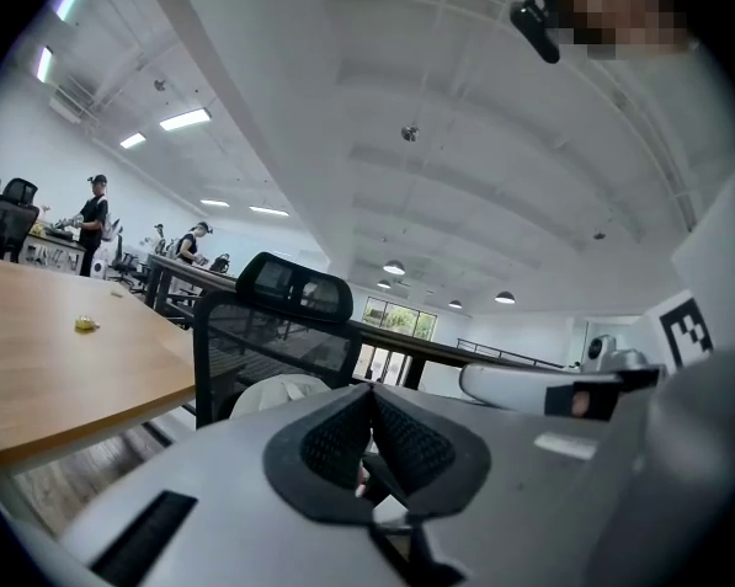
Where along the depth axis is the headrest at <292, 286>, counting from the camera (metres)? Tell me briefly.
About 0.6m from the camera.

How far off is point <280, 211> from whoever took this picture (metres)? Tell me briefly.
Point <280, 211> sits about 4.5m away.

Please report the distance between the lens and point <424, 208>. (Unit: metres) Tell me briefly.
Around 3.8m.

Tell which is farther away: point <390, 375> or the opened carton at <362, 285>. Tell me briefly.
I can't find the opened carton in this picture.

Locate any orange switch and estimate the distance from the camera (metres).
I don't see any orange switch in this image.

